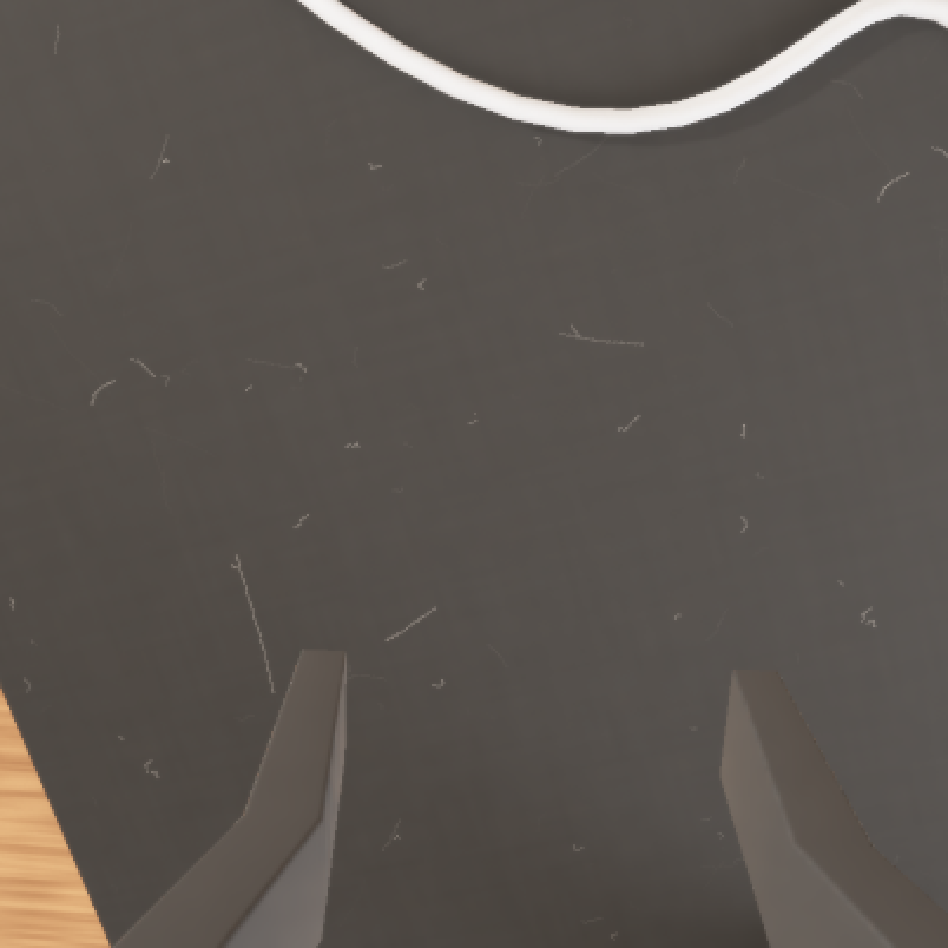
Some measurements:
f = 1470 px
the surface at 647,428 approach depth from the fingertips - 26.2 cm
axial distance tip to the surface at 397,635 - 26.5 cm
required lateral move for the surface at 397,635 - left
